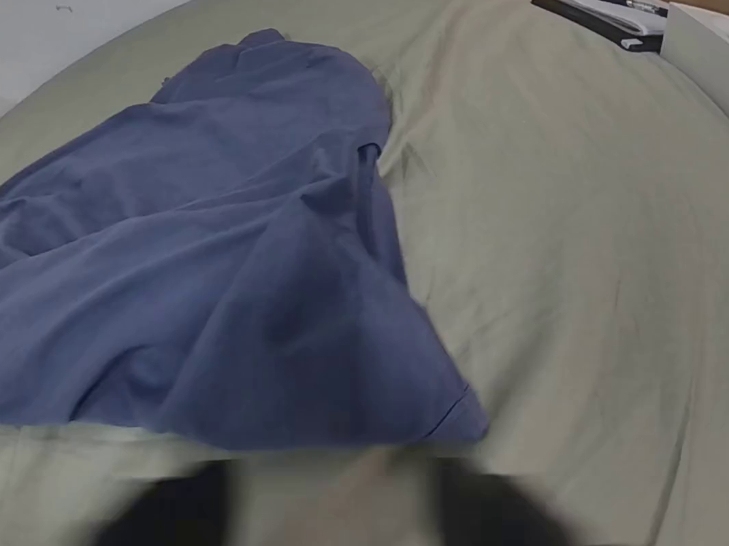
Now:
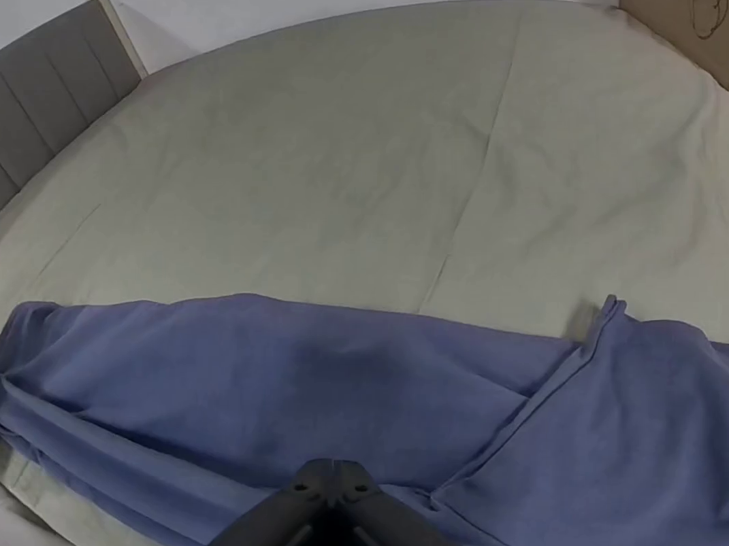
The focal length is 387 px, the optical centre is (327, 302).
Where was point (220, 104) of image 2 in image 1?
[2, 167]
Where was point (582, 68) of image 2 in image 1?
[308, 18]
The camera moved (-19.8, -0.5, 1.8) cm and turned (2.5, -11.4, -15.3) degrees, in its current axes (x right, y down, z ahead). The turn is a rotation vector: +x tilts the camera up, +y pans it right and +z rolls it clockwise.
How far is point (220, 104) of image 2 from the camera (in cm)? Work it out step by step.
In image 1: (2, 167)
Lens distortion: too large to triangulate
Estimated depth ~ 58.0 cm
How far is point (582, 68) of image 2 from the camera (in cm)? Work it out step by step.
In image 1: (308, 18)
Lens distortion: too large to triangulate
Estimated depth ~ 39.1 cm
